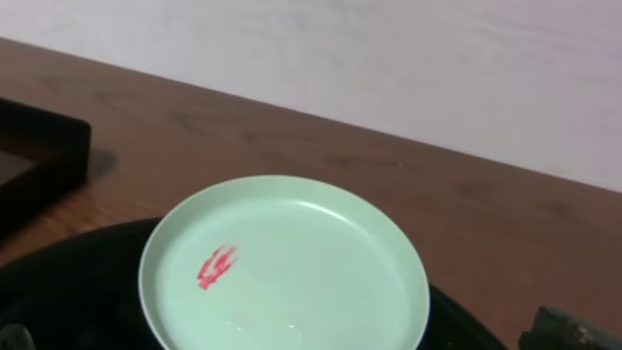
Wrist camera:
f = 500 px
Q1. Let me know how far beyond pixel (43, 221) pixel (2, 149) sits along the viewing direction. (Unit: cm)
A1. 7

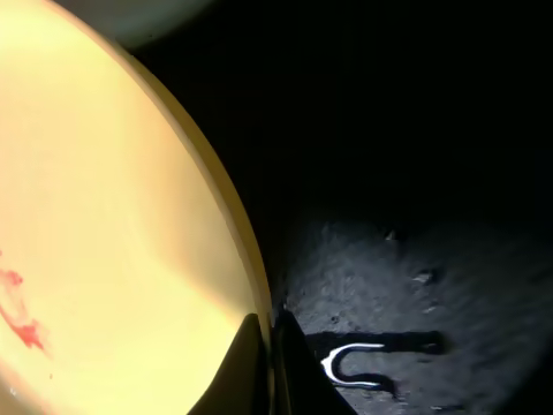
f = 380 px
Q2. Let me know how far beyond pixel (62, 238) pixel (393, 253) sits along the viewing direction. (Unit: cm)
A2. 2

